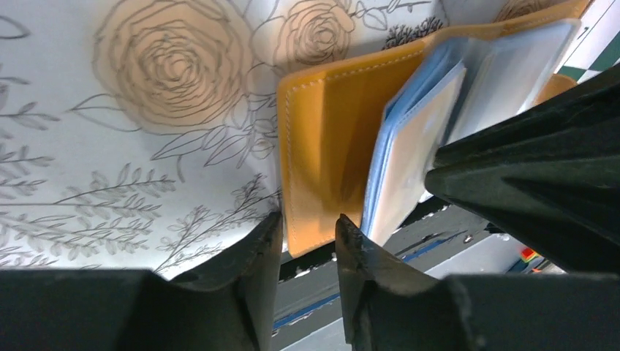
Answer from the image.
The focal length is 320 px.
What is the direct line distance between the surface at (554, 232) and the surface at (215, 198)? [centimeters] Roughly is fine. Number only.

13

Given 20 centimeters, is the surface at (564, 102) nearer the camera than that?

Yes.

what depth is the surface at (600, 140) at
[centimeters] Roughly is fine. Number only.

9

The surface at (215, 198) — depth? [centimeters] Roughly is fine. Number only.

12

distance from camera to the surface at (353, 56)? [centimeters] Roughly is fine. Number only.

11

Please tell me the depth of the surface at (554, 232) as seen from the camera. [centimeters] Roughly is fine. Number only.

12

